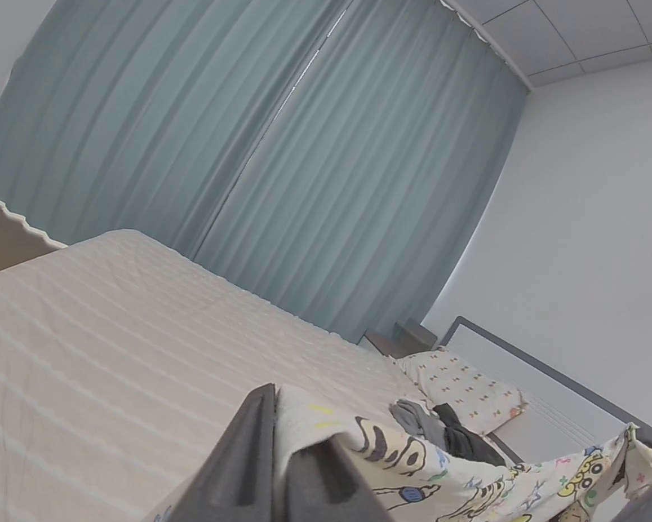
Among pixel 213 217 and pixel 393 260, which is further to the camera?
pixel 393 260

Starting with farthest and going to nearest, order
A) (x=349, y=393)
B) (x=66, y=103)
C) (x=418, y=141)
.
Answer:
(x=418, y=141) > (x=66, y=103) > (x=349, y=393)

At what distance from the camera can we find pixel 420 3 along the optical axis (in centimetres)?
165.0

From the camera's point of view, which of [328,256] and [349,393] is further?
[328,256]

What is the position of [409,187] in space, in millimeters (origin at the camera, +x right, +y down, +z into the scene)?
(567, -476, 1902)

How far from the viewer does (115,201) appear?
134.5 centimetres

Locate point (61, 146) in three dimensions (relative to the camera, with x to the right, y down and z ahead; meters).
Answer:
(-1.495, -0.648, 1.165)

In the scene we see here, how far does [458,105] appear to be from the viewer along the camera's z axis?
190.4 centimetres

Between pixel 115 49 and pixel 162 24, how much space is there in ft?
1.040

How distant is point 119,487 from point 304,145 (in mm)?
1676

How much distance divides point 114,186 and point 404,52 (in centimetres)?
204.3

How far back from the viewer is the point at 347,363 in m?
1.274

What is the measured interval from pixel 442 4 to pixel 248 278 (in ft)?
8.137

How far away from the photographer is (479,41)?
6.143 feet

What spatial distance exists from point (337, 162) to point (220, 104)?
76.6cm

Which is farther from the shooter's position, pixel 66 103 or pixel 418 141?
pixel 418 141

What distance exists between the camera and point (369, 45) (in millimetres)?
1605

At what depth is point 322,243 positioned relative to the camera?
5.861 ft

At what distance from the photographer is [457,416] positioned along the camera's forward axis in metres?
1.181

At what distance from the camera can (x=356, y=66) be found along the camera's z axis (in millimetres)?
1610

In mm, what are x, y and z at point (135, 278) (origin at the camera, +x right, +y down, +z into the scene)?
(-593, 65, 795)

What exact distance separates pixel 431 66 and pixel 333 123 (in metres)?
0.906

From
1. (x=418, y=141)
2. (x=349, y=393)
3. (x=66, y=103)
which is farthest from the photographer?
(x=418, y=141)
